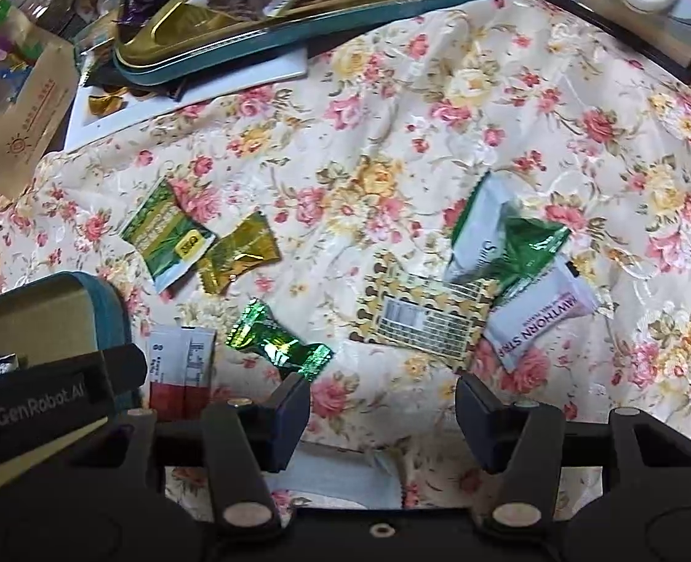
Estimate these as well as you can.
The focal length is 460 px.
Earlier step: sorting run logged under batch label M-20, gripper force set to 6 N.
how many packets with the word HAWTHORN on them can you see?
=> just one
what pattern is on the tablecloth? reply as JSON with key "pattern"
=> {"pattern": "floral"}
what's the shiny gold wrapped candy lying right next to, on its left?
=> It's next to a green and yellow packet.
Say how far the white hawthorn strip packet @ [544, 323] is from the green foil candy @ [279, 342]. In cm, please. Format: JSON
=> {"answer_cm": 14.1}
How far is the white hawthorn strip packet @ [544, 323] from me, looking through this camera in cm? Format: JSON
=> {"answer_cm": 21.6}
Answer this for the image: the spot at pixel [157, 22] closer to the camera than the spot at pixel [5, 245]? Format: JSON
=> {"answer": true}
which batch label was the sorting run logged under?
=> M-20
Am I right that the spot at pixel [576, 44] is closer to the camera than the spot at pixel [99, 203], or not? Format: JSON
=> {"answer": true}
